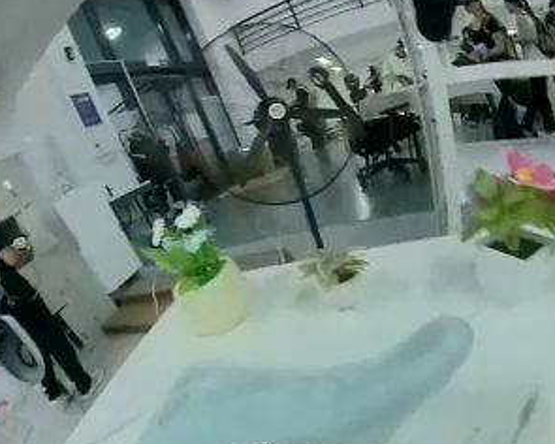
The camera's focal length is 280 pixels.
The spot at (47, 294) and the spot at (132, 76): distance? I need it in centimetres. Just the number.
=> 381
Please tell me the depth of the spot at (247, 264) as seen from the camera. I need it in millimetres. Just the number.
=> 2087
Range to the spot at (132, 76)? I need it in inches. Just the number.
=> 172
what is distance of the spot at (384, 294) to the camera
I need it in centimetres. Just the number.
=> 35
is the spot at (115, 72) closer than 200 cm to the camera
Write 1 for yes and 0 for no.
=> 0
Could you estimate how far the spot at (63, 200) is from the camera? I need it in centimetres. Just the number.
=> 231
